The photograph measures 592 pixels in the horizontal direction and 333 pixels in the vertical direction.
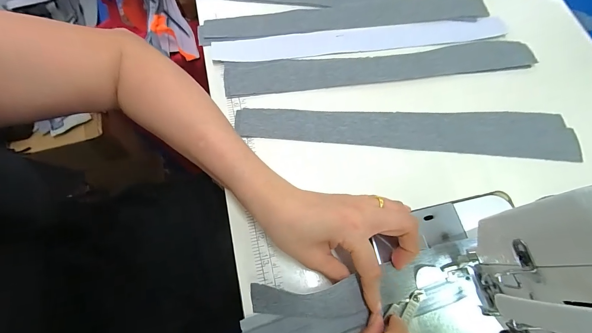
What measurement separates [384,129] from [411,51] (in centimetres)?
12.8

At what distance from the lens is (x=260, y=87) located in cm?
34.7

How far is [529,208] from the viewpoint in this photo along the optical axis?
14.4cm

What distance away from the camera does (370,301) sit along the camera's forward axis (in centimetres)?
25.0

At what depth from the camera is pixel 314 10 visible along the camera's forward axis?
0.396m

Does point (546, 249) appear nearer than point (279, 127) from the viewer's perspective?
Yes

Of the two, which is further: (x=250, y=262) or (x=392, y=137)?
(x=392, y=137)

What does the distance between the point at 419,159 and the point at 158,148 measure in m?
0.750

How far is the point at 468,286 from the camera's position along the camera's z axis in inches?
10.74

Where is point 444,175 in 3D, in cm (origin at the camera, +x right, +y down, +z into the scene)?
(17.5, 1.1, 33.9)

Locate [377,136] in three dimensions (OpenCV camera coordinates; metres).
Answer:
(0.095, -0.034, 0.334)

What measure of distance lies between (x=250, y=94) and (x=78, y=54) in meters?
0.166

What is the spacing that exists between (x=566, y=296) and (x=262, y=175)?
213mm

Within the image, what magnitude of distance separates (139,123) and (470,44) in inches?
16.52

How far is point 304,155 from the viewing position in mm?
343

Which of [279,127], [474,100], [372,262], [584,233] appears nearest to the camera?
[584,233]

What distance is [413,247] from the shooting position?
252 millimetres

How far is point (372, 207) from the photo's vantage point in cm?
25.6

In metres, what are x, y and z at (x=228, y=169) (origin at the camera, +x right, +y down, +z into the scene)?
(-0.063, 0.003, 0.267)

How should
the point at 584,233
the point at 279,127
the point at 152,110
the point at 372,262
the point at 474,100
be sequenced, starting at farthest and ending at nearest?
the point at 474,100 → the point at 279,127 → the point at 152,110 → the point at 372,262 → the point at 584,233

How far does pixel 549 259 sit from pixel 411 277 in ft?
0.473

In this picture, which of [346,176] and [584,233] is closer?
[584,233]

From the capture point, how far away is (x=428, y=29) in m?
0.392
